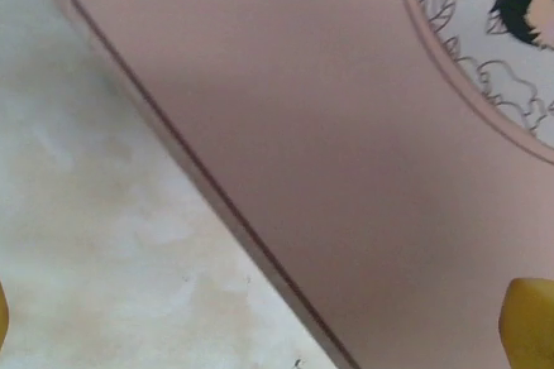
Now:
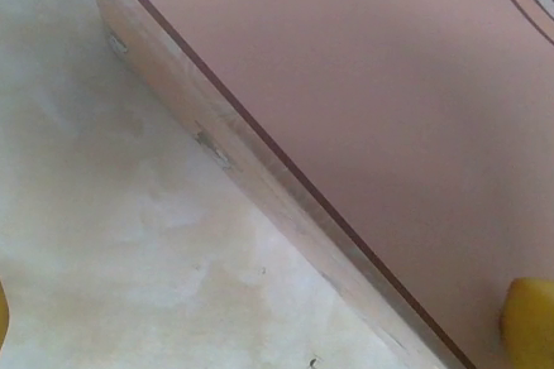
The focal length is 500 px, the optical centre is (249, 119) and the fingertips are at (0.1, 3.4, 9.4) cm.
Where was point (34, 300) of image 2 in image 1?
[41, 314]
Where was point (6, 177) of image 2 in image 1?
[11, 203]
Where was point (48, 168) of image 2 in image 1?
[49, 194]
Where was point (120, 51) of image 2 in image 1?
[109, 88]
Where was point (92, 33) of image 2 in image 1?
[85, 71]
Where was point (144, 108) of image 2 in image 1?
[133, 136]
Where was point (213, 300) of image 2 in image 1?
[202, 308]
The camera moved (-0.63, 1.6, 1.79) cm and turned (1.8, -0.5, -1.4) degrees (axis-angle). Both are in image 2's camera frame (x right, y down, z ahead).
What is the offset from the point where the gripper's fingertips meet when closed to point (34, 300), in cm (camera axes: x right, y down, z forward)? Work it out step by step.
Match in image 1: (41, 314)
Lens distortion: small
Corrected for the turn = (41, 314) rotated by (-1.8, 0.5, 1.4) degrees = (39, 326)
Disparity in y = 326 - 300 = 26 px
Pixels from centre = 326 - 119 = 207 px
Depth = (focal length × move down - pixels from centre × move ahead) / disparity = (500 × 1.6 - 207 × 1.79) / 26 = (800 - 370.53) / 26 = 429.47 / 26 = 16.5 cm
Right of the camera = (x - centre x) × depth / focal length = (34 - 249) × 16.5 / 500 = -7.1 cm
Down from the camera = (y - centre y) × depth / focal length = (300 - 119) × 16.5 / 500 = 6.0 cm
Offset = (right, down, depth) - fingertips = (-7.1, 6.0, 16.5) - (0.1, 3.4, 9.4) = (-7.2, 2.6, 7.1) cm
Between the fingers? no
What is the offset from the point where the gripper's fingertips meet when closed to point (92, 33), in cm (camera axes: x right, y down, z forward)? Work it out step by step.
Match in image 1: (85, 71)
Lens distortion: small
Corrected for the turn = (85, 71) rotated by (-1.8, 0.5, 1.4) degrees = (91, 83)
Disparity in y = 83 - 33 = 50 px
Pixels from centre = 83 - 119 = -36 px
Depth = (focal length × move down - pixels from centre × move ahead) / disparity = (500 × 1.6 - (-36) × 1.79) / 50 = (800 - (-64.44)) / 50 = 864.44 / 50 = 17.3 cm
Right of the camera = (x - centre x) × depth / focal length = (92 - 249) × 17.3 / 500 = -5.4 cm
Down from the camera = (y - centre y) × depth / focal length = (33 - 119) × 17.3 / 500 = -3.0 cm
Offset = (right, down, depth) - fingertips = (-5.4, -3.0, 17.3) - (0.1, 3.4, 9.4) = (-5.5, -6.4, 7.9) cm
Between the fingers? no
